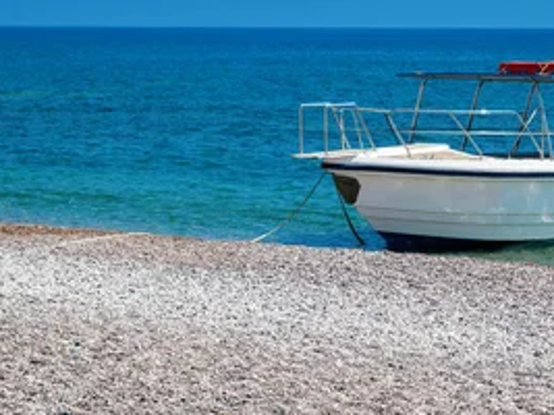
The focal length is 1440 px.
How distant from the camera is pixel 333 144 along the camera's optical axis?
4255cm

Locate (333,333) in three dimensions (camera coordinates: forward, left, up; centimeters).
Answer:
(1328, -51, -115)

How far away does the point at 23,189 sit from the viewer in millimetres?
31003

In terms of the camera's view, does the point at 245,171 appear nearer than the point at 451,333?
No

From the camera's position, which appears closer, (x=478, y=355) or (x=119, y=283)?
(x=478, y=355)

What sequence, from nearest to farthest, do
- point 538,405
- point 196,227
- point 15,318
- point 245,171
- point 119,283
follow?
point 538,405 → point 15,318 → point 119,283 → point 196,227 → point 245,171

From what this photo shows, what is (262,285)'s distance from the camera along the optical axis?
1647 cm

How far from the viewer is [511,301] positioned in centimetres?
1574

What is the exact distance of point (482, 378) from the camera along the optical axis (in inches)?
454

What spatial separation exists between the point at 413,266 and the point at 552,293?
8.13 feet

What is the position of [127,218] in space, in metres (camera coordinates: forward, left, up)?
(26.56, 2.74, -0.21)

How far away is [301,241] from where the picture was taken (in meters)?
24.2

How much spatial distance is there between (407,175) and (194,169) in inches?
566

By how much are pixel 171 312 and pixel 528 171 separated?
9378mm

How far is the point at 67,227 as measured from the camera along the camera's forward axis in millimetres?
25163

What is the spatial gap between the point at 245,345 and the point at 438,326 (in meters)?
2.37

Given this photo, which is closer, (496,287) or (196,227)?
(496,287)

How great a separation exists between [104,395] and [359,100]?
6254cm

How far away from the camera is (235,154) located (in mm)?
39147

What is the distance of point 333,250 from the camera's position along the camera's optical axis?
20501 mm

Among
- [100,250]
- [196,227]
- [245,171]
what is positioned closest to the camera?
[100,250]

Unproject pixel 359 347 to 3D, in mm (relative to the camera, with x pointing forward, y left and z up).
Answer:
(12555, -717, -1207)

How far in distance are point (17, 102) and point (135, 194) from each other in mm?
32786
